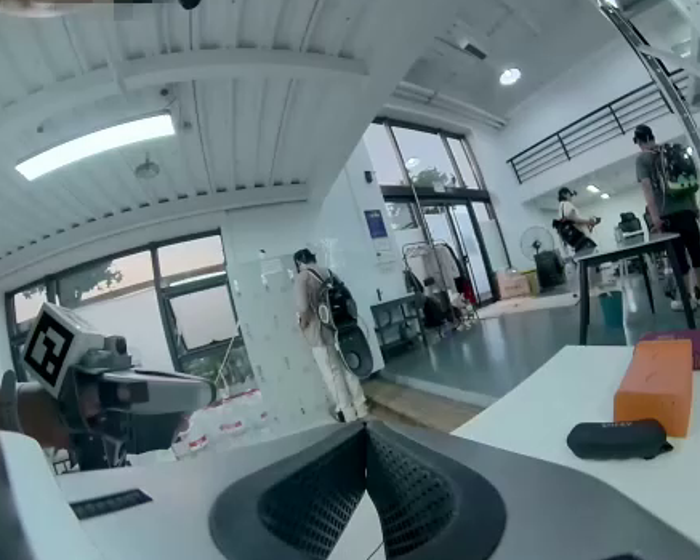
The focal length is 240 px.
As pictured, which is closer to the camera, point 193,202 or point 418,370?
point 418,370

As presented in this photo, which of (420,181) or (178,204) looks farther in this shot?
(420,181)

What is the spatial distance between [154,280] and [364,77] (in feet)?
11.02

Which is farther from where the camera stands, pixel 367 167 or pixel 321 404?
pixel 367 167

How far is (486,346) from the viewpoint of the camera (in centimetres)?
232.7

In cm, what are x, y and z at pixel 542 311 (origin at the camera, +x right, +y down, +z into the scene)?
(268.6, 40.3, 279.0)

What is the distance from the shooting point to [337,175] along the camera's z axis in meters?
2.74

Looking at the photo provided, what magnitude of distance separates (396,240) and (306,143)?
6.038 ft

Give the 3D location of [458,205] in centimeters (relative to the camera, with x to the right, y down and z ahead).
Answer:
(229.1, -162.3, 479.0)

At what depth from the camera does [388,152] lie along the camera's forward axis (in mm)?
4215

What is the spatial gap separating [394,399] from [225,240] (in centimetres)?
262.5

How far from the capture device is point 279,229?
3.06 meters

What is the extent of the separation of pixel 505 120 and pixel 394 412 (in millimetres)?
6824

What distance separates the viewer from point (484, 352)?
2181 mm

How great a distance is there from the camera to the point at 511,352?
191.4cm

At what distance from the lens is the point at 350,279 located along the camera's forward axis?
10.404ft

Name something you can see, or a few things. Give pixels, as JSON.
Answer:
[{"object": "glasses case", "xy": [620, 440]}]

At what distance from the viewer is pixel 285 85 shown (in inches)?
64.66
